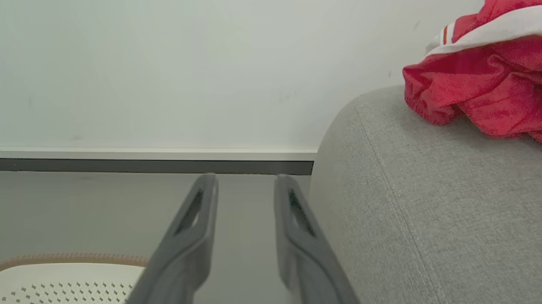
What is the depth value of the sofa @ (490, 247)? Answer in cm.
approximately 22.8 cm
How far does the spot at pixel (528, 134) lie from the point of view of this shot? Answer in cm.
approximately 30.5 cm
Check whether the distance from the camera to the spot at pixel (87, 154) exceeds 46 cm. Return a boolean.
true
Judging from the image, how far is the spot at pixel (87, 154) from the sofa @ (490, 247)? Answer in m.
approximately 0.808 m
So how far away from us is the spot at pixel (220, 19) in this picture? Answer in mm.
approximately 629 mm
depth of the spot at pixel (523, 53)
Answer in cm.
approximately 26.5 cm
